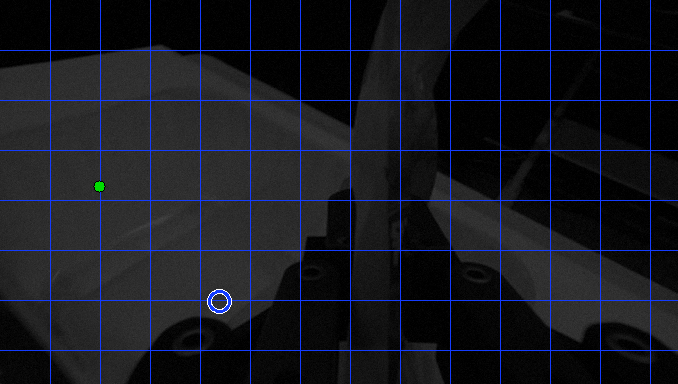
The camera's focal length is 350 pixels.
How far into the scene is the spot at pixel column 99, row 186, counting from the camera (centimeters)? 21.1 centimeters
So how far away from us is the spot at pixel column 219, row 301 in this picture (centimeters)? 21.6 centimeters
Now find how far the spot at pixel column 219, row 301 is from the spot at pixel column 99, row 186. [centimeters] 10.2 centimeters
